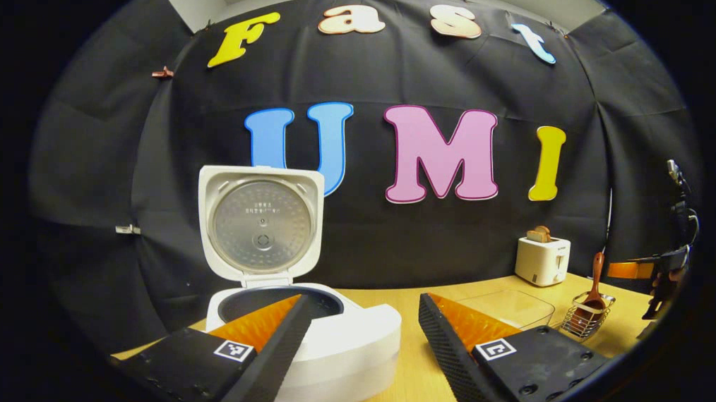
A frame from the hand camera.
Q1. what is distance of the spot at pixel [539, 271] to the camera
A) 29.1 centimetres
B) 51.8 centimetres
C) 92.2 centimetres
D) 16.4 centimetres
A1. B

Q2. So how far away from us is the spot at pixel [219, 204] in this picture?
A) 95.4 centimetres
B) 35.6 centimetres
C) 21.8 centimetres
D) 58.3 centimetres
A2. B

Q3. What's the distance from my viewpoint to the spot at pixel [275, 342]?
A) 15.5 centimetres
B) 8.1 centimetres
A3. B

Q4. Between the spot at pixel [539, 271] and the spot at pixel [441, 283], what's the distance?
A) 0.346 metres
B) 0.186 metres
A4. A

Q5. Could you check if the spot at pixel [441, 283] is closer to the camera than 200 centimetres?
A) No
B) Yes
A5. B

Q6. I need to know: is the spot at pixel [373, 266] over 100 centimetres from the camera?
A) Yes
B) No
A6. B

